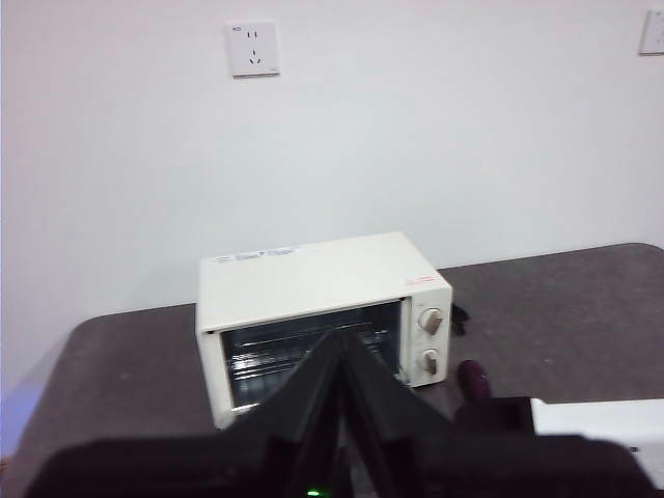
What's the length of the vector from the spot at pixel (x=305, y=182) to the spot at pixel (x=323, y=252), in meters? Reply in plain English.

Going straight from the spot at pixel (x=305, y=182) to the spot at pixel (x=323, y=252) covers 0.250m.

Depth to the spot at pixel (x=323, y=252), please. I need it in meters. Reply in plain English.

The spot at pixel (x=323, y=252) has a depth from the camera of 0.777m.

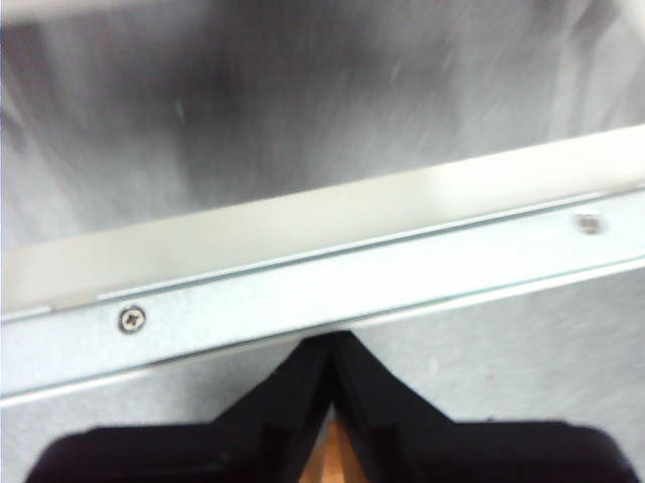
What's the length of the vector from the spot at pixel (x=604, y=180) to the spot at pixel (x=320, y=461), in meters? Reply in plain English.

Going straight from the spot at pixel (x=604, y=180) to the spot at pixel (x=320, y=461) covers 0.122m.

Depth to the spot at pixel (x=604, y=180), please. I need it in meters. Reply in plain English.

The spot at pixel (x=604, y=180) has a depth from the camera of 0.147m.

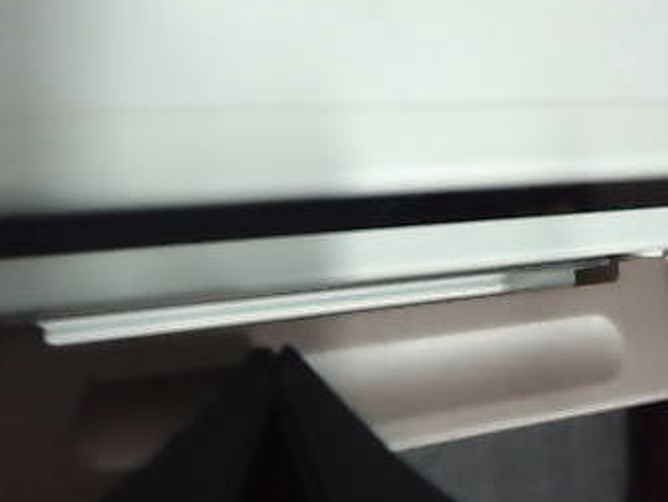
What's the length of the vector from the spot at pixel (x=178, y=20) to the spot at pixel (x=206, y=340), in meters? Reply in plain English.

Going straight from the spot at pixel (x=178, y=20) to the spot at pixel (x=206, y=340) covers 0.048m.

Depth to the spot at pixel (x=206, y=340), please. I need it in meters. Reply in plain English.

The spot at pixel (x=206, y=340) has a depth from the camera of 0.137m.

